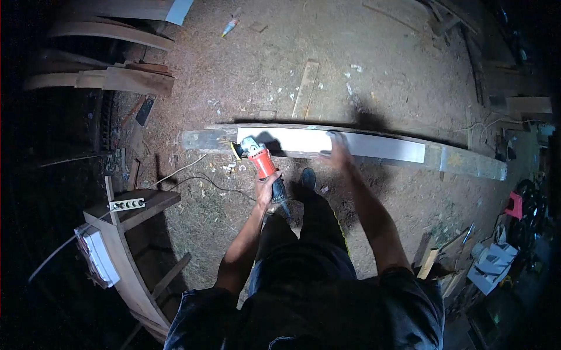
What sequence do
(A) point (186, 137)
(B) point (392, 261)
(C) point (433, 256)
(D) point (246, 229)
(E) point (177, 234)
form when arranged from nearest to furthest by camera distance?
(B) point (392, 261) < (D) point (246, 229) < (A) point (186, 137) < (C) point (433, 256) < (E) point (177, 234)

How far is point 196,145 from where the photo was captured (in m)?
0.780

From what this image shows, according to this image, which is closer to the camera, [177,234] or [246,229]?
[246,229]

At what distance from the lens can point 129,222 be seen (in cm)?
76.4

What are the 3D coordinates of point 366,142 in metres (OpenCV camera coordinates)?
(0.353, -0.145, 0.719)

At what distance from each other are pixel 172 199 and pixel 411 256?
2261mm

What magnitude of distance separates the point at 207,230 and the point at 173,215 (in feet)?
1.218

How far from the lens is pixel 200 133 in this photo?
772mm

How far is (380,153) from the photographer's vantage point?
718 millimetres

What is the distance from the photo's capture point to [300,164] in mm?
1272

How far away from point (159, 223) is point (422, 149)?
203.4 cm

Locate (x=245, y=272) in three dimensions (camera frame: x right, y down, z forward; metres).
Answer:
(-0.108, 0.260, 0.430)

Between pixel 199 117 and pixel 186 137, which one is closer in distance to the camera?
pixel 186 137

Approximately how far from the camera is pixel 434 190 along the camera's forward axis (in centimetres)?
118.8

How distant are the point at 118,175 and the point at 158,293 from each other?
1.374 meters

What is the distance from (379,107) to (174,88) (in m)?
1.619

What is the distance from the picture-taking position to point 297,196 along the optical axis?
51.83 inches

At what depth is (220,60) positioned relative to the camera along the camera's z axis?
112.1 centimetres

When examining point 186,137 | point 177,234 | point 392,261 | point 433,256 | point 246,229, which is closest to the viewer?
point 392,261

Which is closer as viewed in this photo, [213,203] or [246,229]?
[246,229]

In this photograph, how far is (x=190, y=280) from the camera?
1473 millimetres

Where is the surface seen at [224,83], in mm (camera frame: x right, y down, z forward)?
(-450, -694, 1164)

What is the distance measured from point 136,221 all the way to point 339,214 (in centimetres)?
147.5
